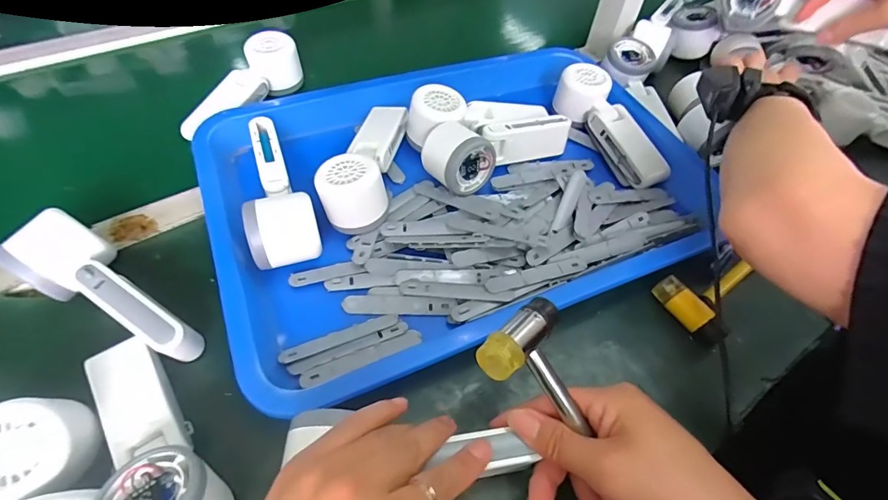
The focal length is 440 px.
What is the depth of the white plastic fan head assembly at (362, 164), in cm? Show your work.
Opposite edges: (372, 107), (344, 234)
True span ≈ 12.7 cm
Span in the image = √((372 − 344)² + (234 − 107)²) = 130 px
Distance = focal length × true span ÷ span in the image = 440 × 12.7 ÷ 130 = 43.0 cm
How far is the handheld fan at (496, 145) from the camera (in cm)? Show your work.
Opposite edges: (421, 160), (563, 152)
True span ≈ 14.5 cm
Span in the image = √((563 − 421)² + (160 − 152)²) = 142 px
Distance = focal length × true span ÷ span in the image = 440 × 14.5 ÷ 142 = 44.9 cm
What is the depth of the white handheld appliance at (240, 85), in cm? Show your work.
Opposite edges: (180, 127), (302, 69)
True span ≈ 15.2 cm
Span in the image = √((302 − 180)² + (127 − 69)²) = 135 px
Distance = focal length × true span ÷ span in the image = 440 × 15.2 ÷ 135 = 49.5 cm
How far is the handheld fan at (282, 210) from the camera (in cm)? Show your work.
Opposite edges: (253, 118), (290, 265)
True span ≈ 13.9 cm
Span in the image = √((290 − 253)² + (265 − 118)²) = 152 px
Distance = focal length × true span ÷ span in the image = 440 × 13.9 ÷ 152 = 40.2 cm
